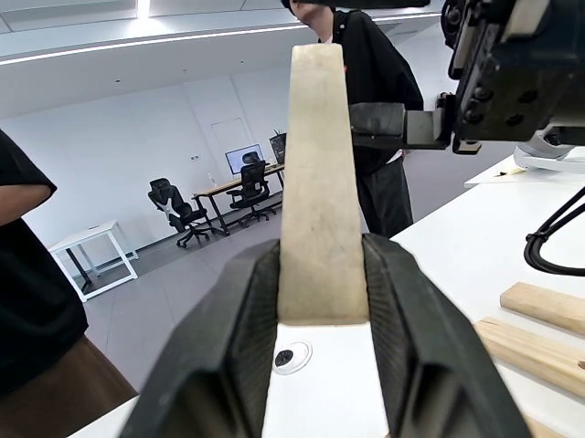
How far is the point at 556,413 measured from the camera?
23.5cm

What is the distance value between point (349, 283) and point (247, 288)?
3.5 centimetres

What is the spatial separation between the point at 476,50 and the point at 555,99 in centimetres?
3.7

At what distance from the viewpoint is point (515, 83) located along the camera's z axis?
0.349 feet

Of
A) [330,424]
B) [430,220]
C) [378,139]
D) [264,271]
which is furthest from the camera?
[430,220]

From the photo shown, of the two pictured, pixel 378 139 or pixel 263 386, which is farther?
pixel 378 139

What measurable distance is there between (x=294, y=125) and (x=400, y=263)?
0.075 meters

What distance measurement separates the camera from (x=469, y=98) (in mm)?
118

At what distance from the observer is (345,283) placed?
8.5cm

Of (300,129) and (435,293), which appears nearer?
(435,293)

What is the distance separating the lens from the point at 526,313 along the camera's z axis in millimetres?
330

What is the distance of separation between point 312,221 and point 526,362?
31.3 cm

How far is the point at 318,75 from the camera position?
0.127 m

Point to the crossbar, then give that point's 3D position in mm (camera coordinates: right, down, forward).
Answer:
(315, 183), at (5, -18, 102)

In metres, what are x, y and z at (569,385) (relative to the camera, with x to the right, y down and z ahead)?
(0.239, 0.138, 0.243)

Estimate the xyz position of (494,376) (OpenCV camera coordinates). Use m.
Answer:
(0.033, 0.024, 0.047)

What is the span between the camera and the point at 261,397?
0.215 ft

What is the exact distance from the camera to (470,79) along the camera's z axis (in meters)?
0.118
